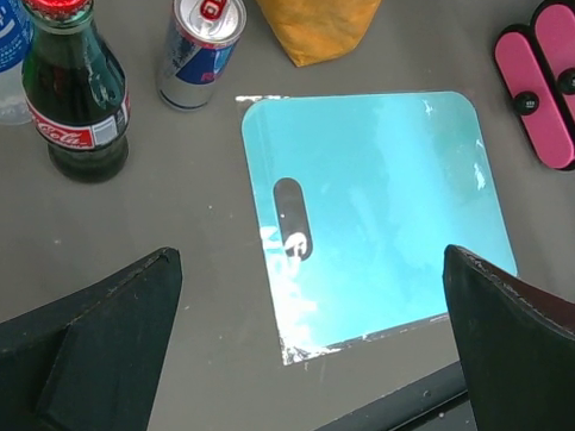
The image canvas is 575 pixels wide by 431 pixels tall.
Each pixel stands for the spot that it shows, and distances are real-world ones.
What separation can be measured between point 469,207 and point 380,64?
19.8 centimetres

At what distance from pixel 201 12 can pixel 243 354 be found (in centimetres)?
28.8

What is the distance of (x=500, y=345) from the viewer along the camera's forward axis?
0.101 m

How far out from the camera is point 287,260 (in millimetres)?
455

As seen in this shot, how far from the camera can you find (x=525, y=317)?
88 mm

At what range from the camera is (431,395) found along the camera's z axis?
0.495m

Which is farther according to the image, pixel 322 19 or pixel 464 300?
pixel 322 19

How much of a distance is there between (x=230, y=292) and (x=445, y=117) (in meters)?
0.331

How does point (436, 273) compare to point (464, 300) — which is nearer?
point (464, 300)

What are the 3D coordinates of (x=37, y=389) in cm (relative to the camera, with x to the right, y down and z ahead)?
(-4.0, 2.8, 7.6)

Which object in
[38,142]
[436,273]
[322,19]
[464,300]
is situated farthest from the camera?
[436,273]

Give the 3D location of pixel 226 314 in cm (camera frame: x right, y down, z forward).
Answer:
(-5.5, 9.0, 42.8)

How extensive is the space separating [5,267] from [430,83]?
1.570ft

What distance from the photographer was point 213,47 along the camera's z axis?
33.2 cm

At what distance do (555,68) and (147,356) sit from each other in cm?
57.2

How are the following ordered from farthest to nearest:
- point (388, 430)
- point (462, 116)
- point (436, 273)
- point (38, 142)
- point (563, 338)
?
1. point (462, 116)
2. point (436, 273)
3. point (388, 430)
4. point (38, 142)
5. point (563, 338)

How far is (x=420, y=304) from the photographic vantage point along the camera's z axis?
49.6cm

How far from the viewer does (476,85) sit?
57.7 centimetres

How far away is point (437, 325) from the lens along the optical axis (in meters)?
0.499

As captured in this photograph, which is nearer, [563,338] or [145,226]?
[563,338]

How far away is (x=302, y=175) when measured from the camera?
47.5cm

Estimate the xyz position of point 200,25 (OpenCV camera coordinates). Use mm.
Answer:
(-61, -134, 325)

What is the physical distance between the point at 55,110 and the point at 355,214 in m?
0.308
